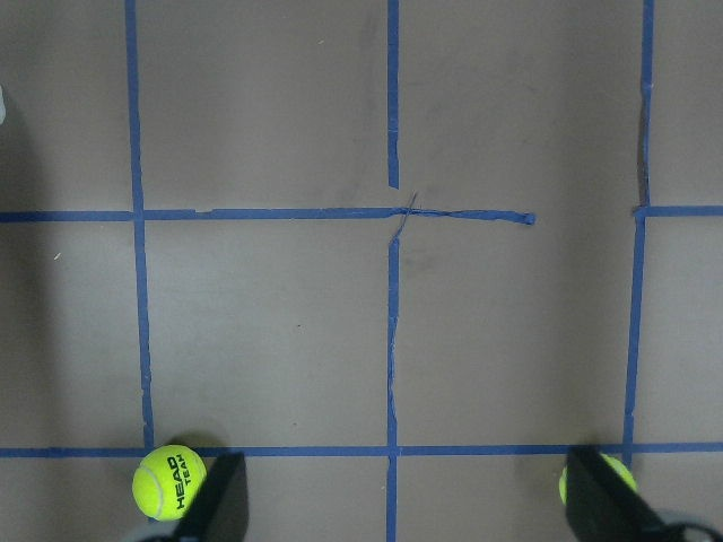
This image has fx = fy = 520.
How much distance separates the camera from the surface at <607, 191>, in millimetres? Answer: Its depth is about 498 millimetres.
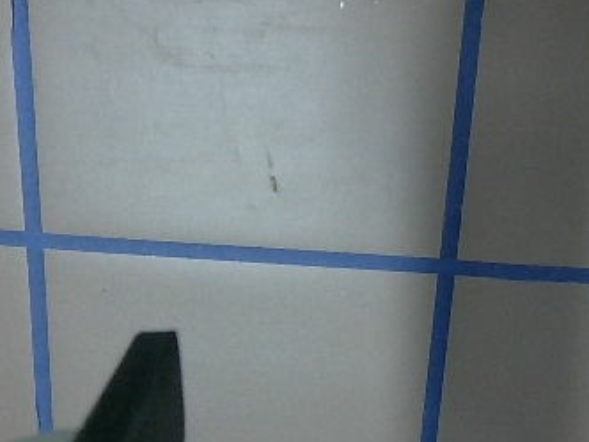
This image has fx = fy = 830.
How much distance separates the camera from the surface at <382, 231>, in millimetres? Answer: Its depth is about 472 millimetres.
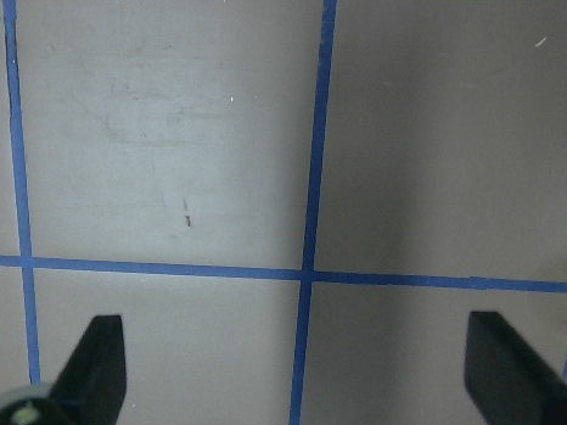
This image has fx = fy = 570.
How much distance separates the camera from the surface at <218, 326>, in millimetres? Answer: Its depth is about 502 millimetres.
